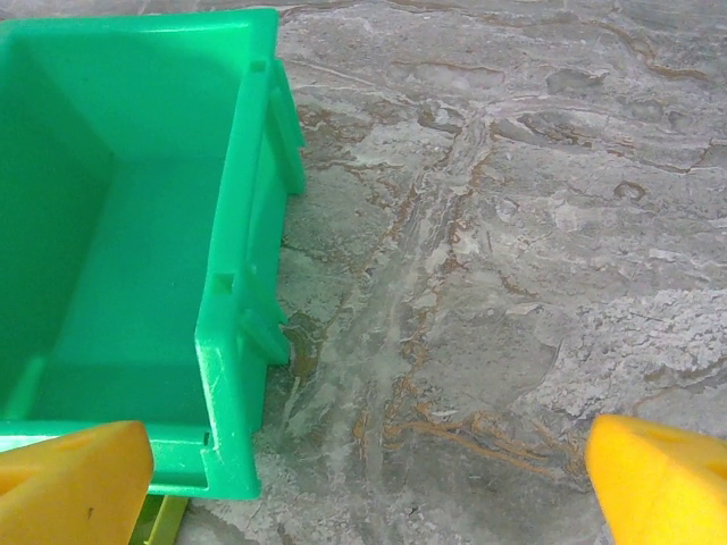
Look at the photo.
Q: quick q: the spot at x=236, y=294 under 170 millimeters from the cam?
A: Yep.
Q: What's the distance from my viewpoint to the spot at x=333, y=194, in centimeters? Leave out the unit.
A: 23.2
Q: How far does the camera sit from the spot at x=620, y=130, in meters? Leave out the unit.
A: 0.236
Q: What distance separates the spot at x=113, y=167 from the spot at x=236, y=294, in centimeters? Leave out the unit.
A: 16.8
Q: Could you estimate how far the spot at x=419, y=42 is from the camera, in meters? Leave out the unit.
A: 0.277
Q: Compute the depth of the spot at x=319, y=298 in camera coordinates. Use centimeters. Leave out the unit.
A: 20.8
